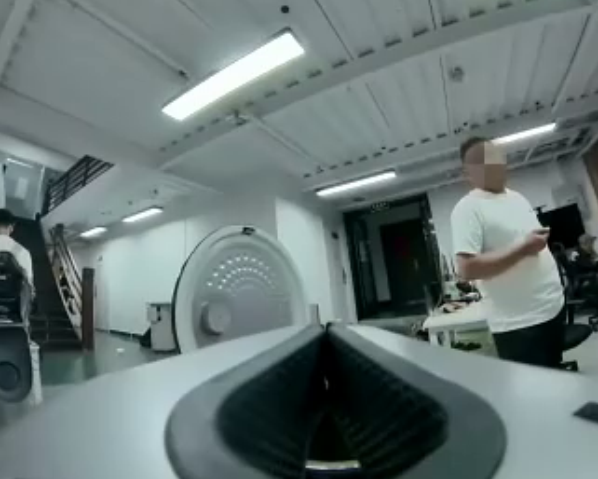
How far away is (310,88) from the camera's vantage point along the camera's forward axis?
7.150ft

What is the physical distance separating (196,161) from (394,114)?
2581 millimetres

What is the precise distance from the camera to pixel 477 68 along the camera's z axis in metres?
2.06

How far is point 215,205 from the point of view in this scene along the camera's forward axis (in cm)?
427.2

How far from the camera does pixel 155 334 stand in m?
4.10

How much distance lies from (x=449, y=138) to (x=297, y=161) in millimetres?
2165

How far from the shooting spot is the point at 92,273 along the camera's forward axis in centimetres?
435.9

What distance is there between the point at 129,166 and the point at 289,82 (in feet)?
7.12

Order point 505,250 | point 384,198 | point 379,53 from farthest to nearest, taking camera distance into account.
1. point 384,198
2. point 379,53
3. point 505,250

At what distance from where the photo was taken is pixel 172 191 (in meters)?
4.45

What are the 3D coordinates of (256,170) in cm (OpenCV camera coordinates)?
(-63.4, -99.3, 398.7)

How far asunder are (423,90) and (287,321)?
111.53 inches

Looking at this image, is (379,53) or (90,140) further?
(90,140)

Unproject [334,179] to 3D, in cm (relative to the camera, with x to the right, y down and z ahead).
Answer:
(54.0, -90.7, 419.2)

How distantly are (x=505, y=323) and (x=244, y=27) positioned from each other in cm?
229.6

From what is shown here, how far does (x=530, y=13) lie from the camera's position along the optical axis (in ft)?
4.08

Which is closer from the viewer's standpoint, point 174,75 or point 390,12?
point 390,12

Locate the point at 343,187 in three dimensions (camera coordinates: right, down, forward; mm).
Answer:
(619, -717, 3802)

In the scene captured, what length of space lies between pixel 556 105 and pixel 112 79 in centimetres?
483.8

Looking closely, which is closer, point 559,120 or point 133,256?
point 559,120

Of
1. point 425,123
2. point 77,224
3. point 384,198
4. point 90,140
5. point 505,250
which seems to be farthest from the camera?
point 77,224

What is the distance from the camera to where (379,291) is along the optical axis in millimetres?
4981

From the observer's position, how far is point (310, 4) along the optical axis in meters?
1.46
